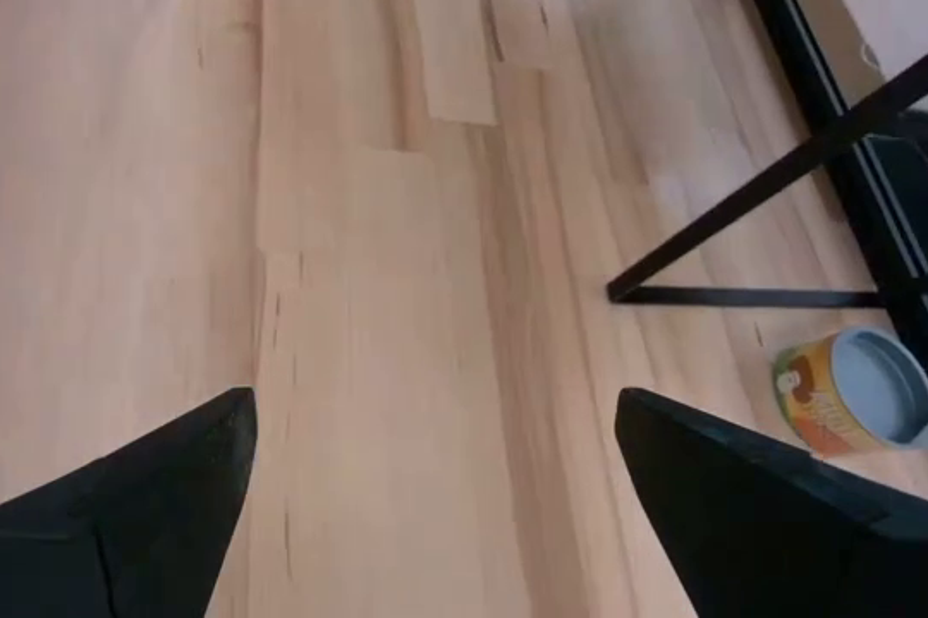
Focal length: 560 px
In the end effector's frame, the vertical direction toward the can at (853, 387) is down.
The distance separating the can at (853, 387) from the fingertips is 28.5 cm.
